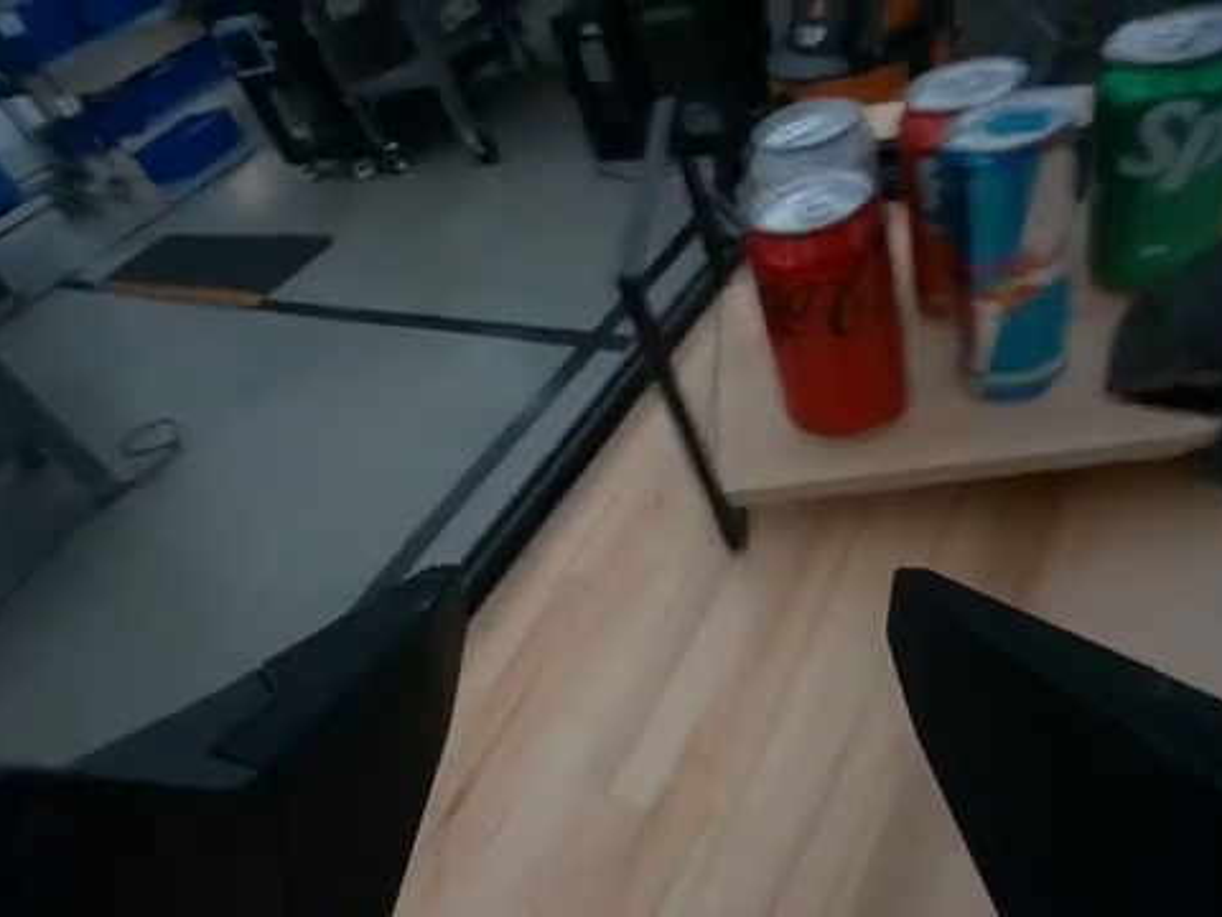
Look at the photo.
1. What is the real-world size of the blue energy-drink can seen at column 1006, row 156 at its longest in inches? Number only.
5.4
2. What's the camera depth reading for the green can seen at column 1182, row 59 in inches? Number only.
13.9
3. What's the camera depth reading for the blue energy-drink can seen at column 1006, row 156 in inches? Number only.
13.1
